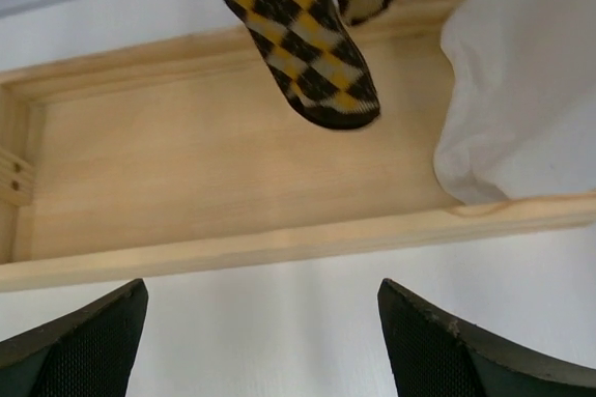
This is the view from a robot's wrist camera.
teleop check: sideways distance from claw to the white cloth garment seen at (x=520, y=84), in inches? 7.4 inches right, more or less.
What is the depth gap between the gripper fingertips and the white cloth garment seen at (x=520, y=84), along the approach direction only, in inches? About 7.6 inches, forward only.
